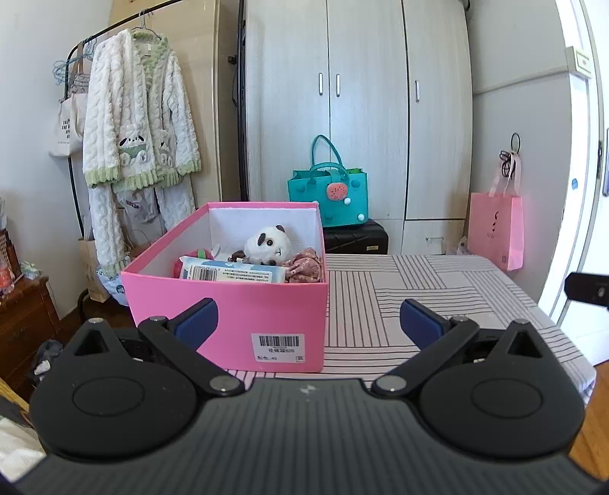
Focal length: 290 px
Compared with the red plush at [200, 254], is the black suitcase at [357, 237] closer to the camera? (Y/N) N
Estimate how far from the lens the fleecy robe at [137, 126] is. 80.4cm
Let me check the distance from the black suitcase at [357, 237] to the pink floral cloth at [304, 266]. 72.6cm
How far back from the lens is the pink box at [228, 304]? 22.8cm
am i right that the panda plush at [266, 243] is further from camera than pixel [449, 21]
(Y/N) N
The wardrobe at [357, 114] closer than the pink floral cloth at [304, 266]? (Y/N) N
